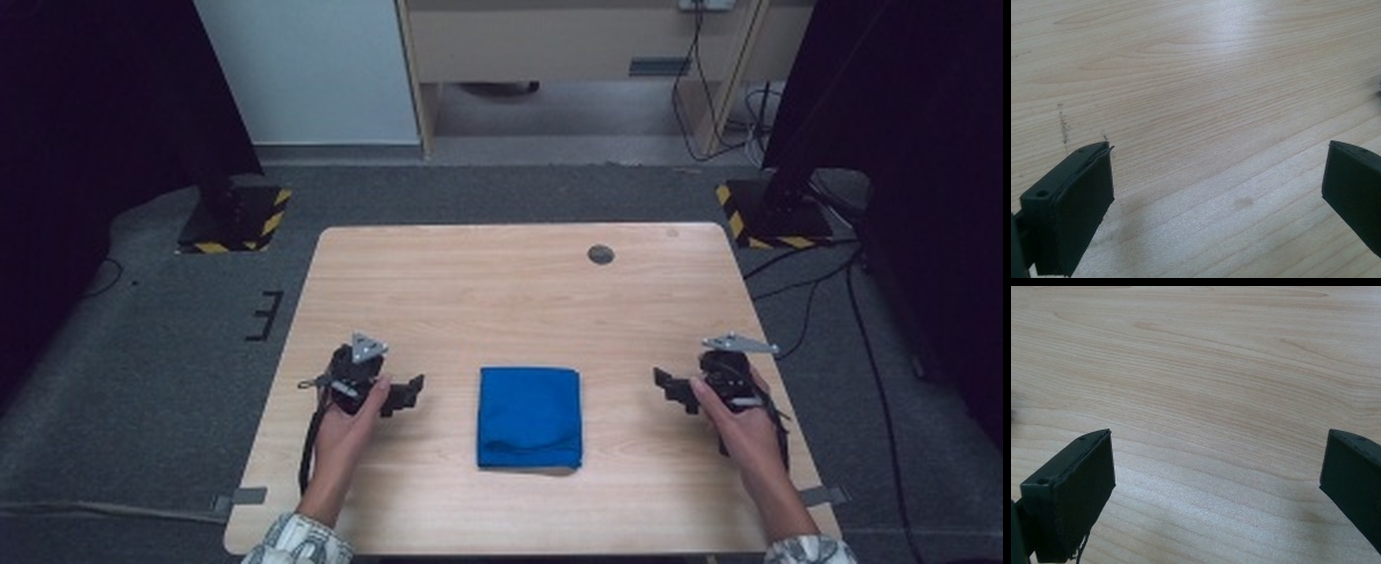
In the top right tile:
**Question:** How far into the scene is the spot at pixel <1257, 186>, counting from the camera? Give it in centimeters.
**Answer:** Approximately 12.8cm.

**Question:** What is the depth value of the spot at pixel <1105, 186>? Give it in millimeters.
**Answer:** About 86mm.

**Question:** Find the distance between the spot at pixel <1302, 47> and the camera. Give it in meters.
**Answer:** The camera is 0.183m from the spot at pixel <1302, 47>.

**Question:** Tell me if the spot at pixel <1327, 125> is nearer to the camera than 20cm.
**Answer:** Yes

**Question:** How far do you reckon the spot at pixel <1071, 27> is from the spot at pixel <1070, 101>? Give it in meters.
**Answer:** They're about 0.072m apart.

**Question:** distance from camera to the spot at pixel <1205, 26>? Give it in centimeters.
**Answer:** 19.1cm, roughly.

